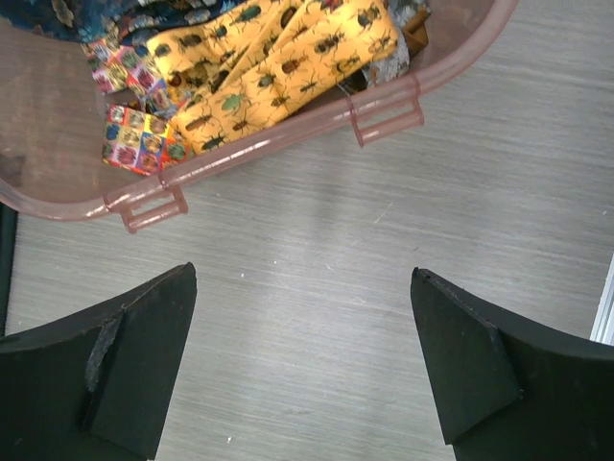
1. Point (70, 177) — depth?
Approx. 340 mm
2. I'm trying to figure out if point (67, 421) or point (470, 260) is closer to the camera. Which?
Point (67, 421)
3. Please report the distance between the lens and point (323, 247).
Approx. 402 mm
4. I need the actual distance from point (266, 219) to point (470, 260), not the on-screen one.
Approx. 219 mm
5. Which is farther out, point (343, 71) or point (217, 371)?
Point (217, 371)
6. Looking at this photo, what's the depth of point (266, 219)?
Approx. 405 mm
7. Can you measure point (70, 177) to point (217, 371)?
Approx. 252 mm
